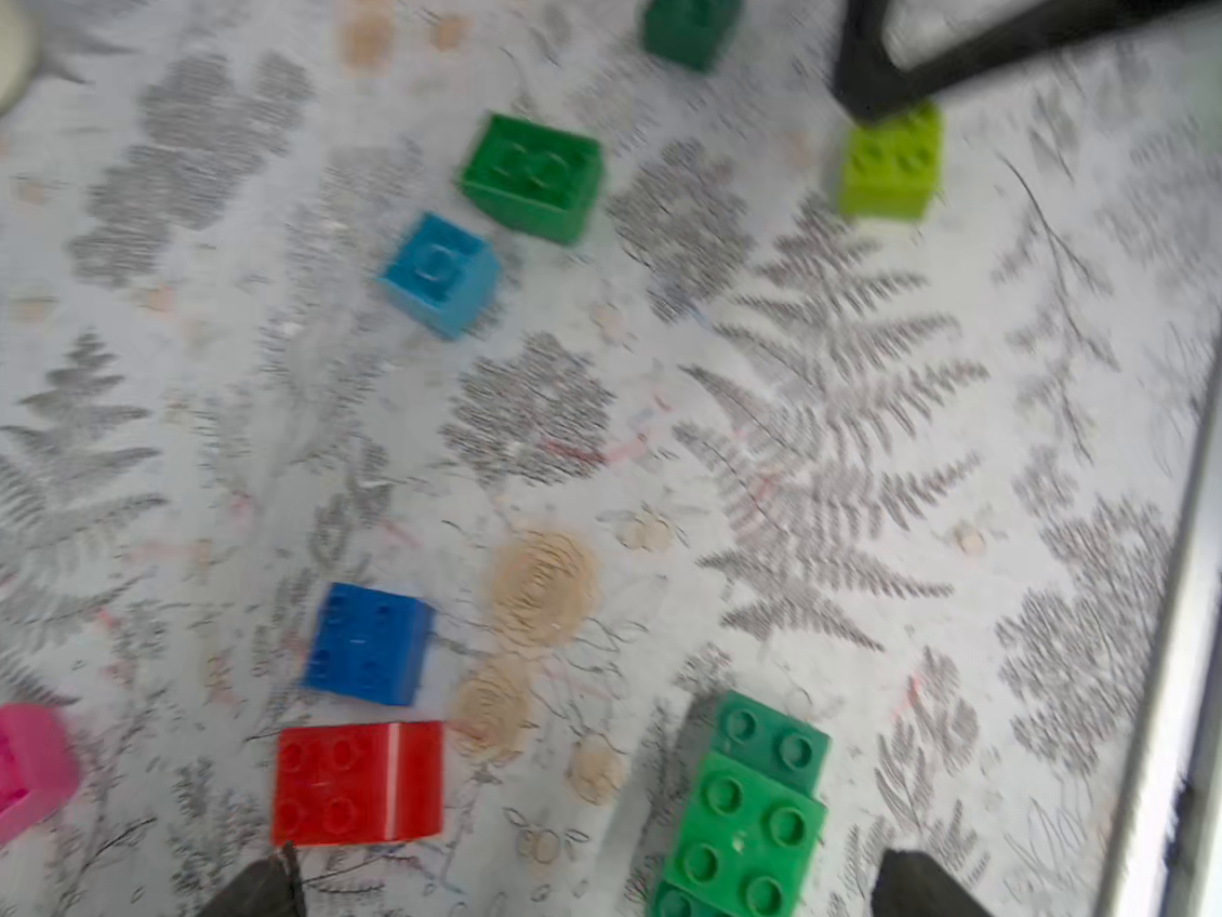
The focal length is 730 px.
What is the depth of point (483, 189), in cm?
27.4
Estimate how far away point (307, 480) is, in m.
0.27
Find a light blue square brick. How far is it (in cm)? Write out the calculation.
Pixel: (443, 271)
Opposite edges: (414, 316), (473, 235)
Apparent size = √((473 - 414)² + (316 - 235)²) = 100 px
Physical size ≈ 3.7 cm
Depth = focal length · physical size / apparent size = 730 · 3.7 / 100 = 27.0 cm
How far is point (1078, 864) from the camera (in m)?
0.20
